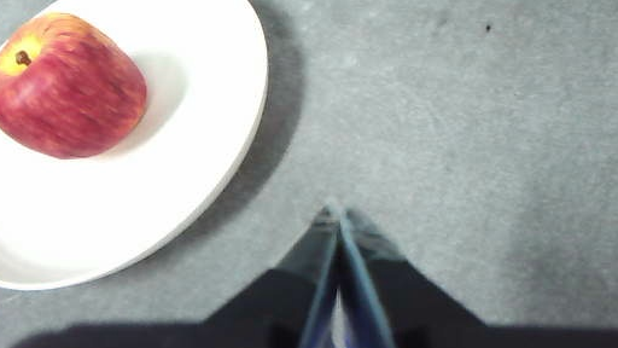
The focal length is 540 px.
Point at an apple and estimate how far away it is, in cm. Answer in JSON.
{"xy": [63, 91], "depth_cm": 25.9}
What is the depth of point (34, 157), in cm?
31.5
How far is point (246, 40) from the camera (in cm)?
30.8
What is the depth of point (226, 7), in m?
0.316
